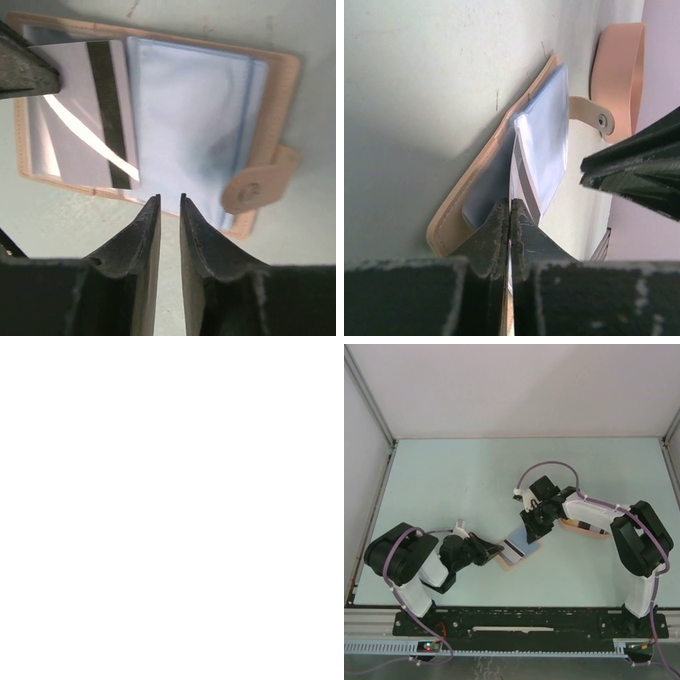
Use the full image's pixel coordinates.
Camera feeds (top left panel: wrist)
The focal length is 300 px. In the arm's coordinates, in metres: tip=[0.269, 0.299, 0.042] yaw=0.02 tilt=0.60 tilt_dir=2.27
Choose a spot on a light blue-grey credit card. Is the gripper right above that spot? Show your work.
Light blue-grey credit card: at (83, 119)
Going straight down, the gripper lands at: (185, 182)
Error right in the image ≈ -0.060 m
Error up in the image ≈ 0.030 m
Image right, in the arm's axes = (cos(yaw), sin(yaw)) = (cos(0.02), sin(0.02)) = (1.000, 0.020)
Image up, in the arm's axes = (-sin(yaw), cos(yaw)) = (-0.020, 1.000)
Move = error right * image right + error up * image up = -0.060 * (1.000, 0.020) + 0.030 * (-0.020, 1.000) = (-0.061, 0.029) m
Target = tip + move = (0.269, 0.299) + (-0.061, 0.029) = (0.208, 0.328) m
Length of the move = sqrt((-0.061)^2 + 0.029^2) = 0.068 m
Lined up (within 0.02 m)? 0.068 >= 0.02, so no
